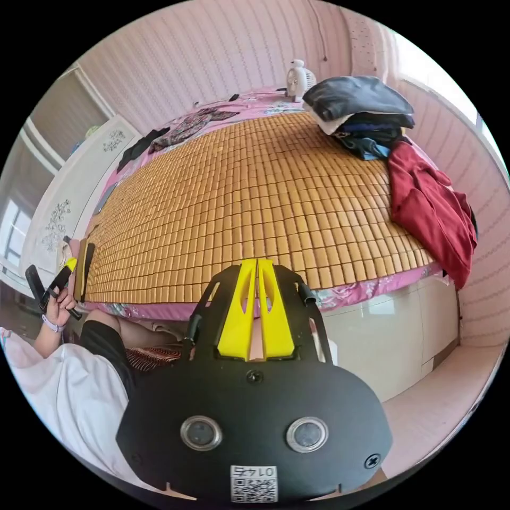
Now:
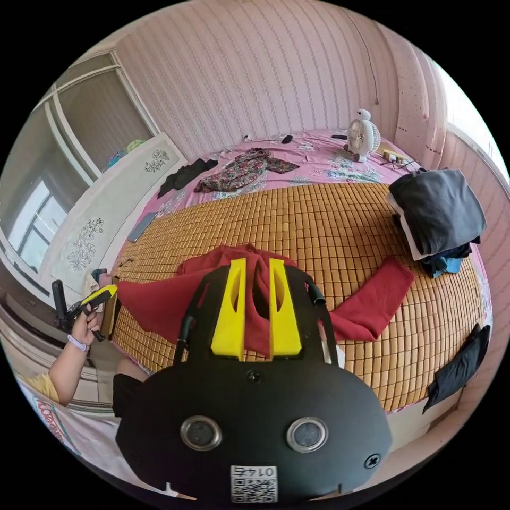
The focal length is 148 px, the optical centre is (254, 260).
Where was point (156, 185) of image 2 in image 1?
[115, 162]
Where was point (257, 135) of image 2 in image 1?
[207, 99]
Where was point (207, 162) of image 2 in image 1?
[160, 130]
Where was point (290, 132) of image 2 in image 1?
[239, 92]
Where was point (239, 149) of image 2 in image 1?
[190, 113]
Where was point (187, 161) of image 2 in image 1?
[142, 135]
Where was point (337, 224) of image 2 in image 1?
[264, 138]
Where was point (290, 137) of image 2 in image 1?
[236, 95]
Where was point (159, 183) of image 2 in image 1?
[118, 159]
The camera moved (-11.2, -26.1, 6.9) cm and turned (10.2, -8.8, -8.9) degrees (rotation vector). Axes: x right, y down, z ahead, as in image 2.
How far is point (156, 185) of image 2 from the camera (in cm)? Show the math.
Match in image 1: (115, 162)
Lens distortion: too large to triangulate
Depth by eye ≈ 127.6 cm
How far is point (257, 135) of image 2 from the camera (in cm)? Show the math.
Match in image 1: (207, 99)
Lens distortion: too large to triangulate
Depth by eye ≈ 134.6 cm
